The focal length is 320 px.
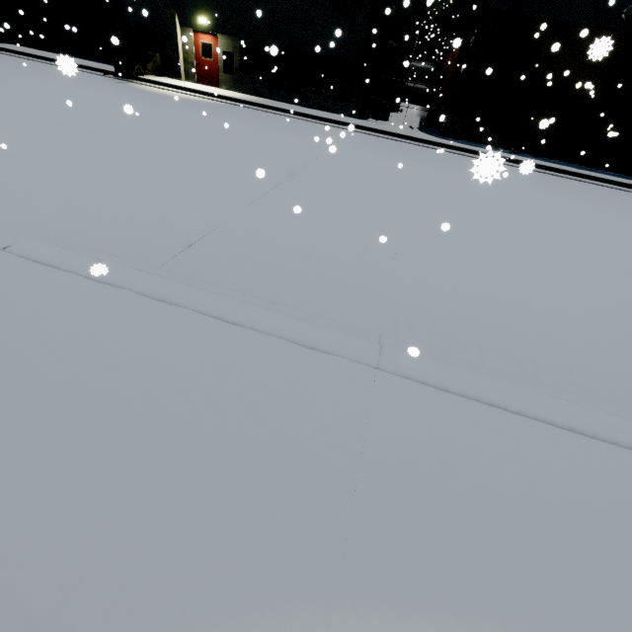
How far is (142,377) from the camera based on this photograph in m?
2.52

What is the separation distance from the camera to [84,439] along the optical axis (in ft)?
6.85

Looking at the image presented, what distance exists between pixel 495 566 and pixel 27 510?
2708 mm

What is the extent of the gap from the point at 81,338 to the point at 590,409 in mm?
4642

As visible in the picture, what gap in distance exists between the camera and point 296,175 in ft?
27.3

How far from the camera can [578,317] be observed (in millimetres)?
4828

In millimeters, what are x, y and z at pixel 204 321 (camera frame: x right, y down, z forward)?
(-1100, 54, 3129)

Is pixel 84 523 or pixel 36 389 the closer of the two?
pixel 84 523

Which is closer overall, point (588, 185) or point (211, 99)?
point (588, 185)

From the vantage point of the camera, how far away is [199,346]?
287cm

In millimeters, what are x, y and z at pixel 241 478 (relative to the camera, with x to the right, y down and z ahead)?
(-485, 1057, 2057)

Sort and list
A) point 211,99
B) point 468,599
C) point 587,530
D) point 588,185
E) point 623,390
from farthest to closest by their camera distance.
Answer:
point 211,99 > point 588,185 > point 623,390 > point 587,530 > point 468,599

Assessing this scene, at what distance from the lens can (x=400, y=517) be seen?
2.02 m

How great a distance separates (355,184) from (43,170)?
6.83 meters

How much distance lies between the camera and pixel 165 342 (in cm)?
284

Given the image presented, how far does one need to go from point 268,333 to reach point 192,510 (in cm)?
161

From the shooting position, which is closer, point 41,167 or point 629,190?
point 41,167

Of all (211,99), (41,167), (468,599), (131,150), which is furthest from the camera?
(211,99)

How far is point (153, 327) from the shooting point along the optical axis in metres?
2.96

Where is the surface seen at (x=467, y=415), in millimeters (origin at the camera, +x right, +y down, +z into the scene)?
(1312, 859, 2734)

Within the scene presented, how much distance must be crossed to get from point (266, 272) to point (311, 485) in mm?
3035

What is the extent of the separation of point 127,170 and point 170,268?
4125 mm

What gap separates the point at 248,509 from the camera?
1.92 meters
